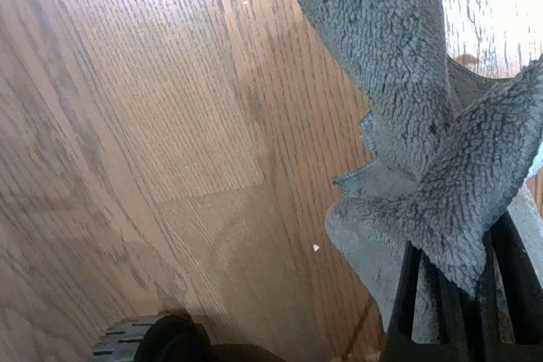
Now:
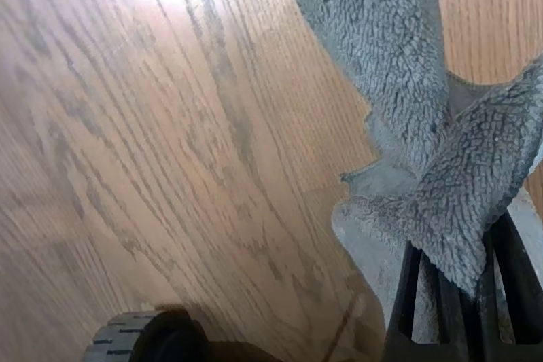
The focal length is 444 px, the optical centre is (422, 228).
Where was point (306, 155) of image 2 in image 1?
[153, 165]
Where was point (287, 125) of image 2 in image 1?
[133, 135]
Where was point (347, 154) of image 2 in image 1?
[193, 165]
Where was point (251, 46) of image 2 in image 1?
[89, 58]
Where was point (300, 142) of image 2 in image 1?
[147, 151]
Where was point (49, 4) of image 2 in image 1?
out of view
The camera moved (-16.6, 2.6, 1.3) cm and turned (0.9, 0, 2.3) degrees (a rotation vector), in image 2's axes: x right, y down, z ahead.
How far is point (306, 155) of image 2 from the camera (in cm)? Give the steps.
Same point in image 1: (153, 165)
Lens distortion: small
With the camera's turn undone = (153, 165) rotated by (-0.9, 0, -2.3) degrees = (151, 183)
Parallax in x = 151 - 306 = -155 px
Pixels from centre = 151 - 422 = -271 px
Depth = (focal length × move right - pixels from centre × move ahead) / parallax = (444 × (-16.6) - (-271) × 1.3) / (-155) = (-7370.4 - (-352.3)) / (-155) = -7018.1 / (-155) = 45.3 cm
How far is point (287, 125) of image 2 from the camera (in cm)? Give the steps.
Same point in image 1: (133, 135)
Lens distortion: small
With the camera's turn undone = (133, 135) rotated by (-0.9, 0, -2.3) degrees = (131, 154)
Parallax in x = 131 - 287 = -156 px
Pixels from centre = 131 - 422 = -291 px
Depth = (focal length × move right - pixels from centre × move ahead) / parallax = (444 × (-16.6) - (-291) × 1.3) / (-156) = (-7370.4 - (-378.3)) / (-156) = -6992.1 / (-156) = 44.8 cm
